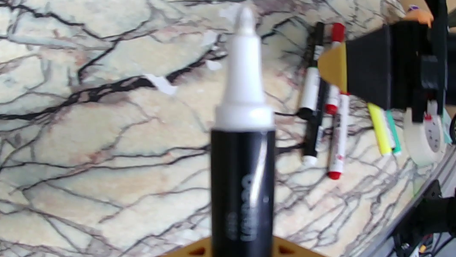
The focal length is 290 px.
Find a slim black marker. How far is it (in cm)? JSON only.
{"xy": [242, 134], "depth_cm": 5.6}
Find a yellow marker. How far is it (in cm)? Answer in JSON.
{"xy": [379, 124], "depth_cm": 37.5}
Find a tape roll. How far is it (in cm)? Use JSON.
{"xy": [425, 144], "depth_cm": 39.4}
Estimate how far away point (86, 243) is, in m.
0.18
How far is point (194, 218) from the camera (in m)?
0.23
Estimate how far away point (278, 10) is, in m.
0.35
